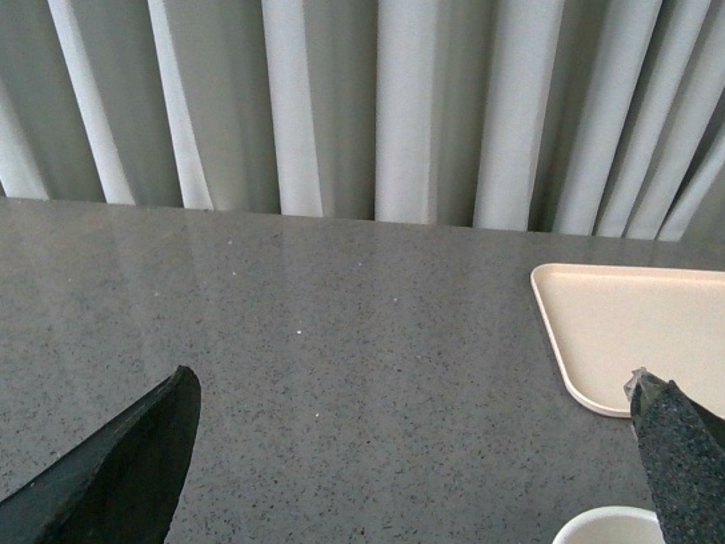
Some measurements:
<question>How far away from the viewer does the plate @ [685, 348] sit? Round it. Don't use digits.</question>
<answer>forty-nine centimetres</answer>
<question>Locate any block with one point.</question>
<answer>not found</answer>
